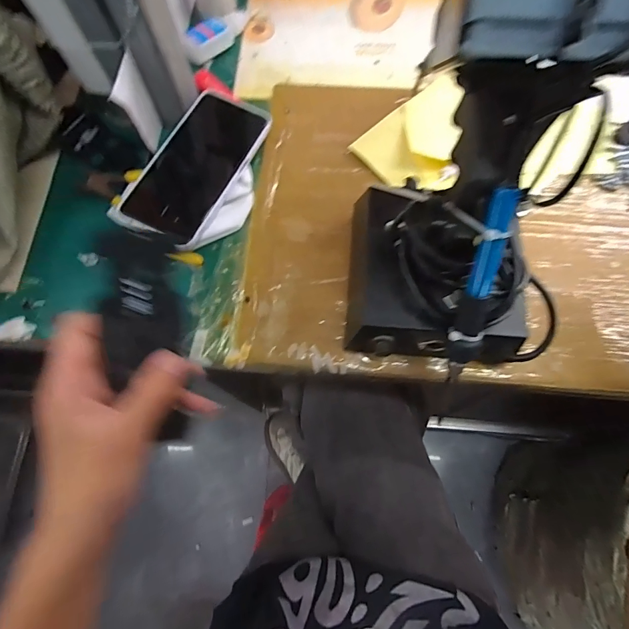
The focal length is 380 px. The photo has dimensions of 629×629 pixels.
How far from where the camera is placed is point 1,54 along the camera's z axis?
30.6 cm

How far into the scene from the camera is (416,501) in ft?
1.432

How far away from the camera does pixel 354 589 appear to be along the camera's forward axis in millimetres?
390

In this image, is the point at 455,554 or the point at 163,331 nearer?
the point at 163,331

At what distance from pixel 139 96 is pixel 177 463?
2.835ft

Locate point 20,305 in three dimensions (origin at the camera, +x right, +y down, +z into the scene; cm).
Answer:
(-26.0, -0.8, 33.9)

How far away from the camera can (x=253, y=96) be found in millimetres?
425

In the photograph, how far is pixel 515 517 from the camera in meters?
0.857

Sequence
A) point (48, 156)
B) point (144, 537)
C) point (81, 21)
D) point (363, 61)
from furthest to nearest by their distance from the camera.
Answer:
1. point (144, 537)
2. point (363, 61)
3. point (48, 156)
4. point (81, 21)

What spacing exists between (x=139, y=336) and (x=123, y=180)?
0.773ft

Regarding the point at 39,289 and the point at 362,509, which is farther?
the point at 362,509

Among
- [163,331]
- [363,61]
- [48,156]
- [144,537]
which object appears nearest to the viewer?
[163,331]

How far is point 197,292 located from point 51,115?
214 mm

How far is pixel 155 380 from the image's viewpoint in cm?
19.8

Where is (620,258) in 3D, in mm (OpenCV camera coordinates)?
(282, -52, 353)

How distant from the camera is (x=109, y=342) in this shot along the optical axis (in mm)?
206

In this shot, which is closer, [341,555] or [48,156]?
[48,156]

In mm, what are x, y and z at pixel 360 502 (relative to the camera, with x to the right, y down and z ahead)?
(52, 214, 436)

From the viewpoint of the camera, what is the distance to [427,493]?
45.1 centimetres

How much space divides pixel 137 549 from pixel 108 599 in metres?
0.101

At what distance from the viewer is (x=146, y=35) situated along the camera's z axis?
31.3 cm

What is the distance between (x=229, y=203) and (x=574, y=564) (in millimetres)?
836

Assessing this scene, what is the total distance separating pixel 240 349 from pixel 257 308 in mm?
39
